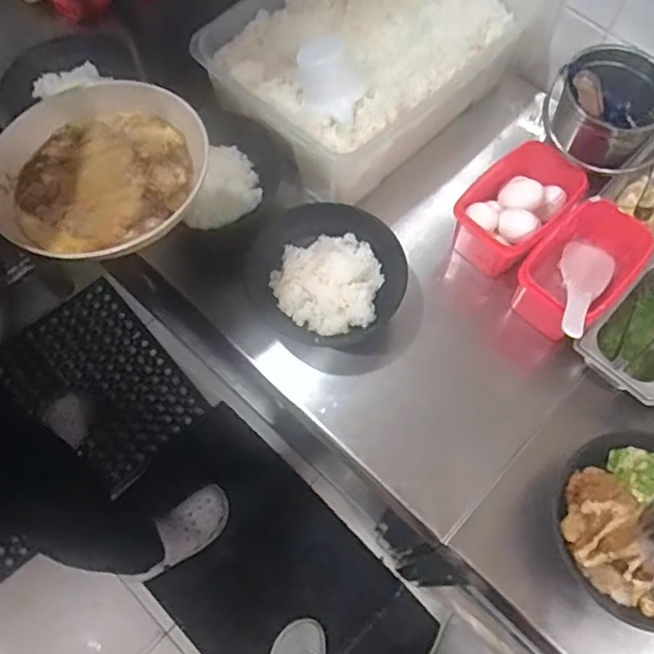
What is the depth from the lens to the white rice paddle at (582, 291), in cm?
70.1
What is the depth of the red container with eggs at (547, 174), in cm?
76.2
